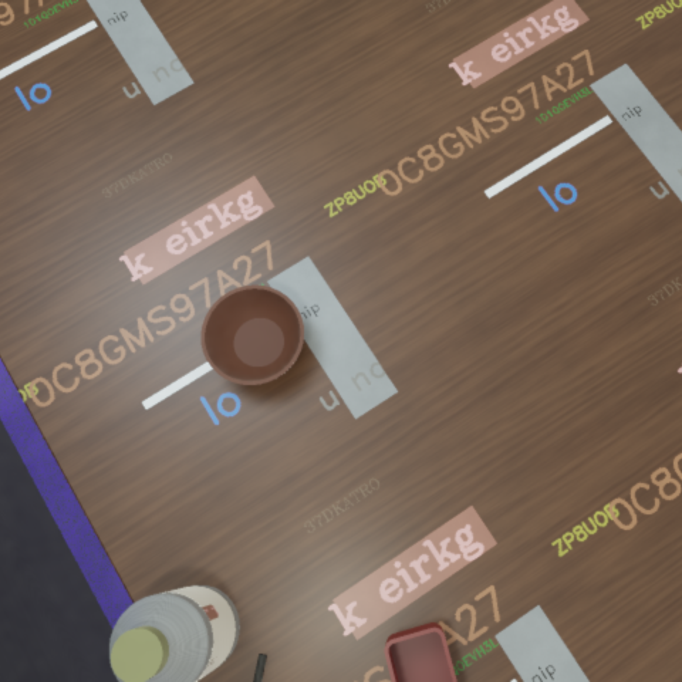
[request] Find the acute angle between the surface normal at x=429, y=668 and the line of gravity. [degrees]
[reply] ~0°.
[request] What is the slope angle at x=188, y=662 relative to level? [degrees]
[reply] ~55°.
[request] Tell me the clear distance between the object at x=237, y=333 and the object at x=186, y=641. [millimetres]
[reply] ~150 millimeters.
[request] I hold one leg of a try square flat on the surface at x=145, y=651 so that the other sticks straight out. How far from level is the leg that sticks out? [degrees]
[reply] ~90°.
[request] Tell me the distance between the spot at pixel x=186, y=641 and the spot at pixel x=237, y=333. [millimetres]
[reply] ~245 millimeters.
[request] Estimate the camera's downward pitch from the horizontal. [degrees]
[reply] ~75°.
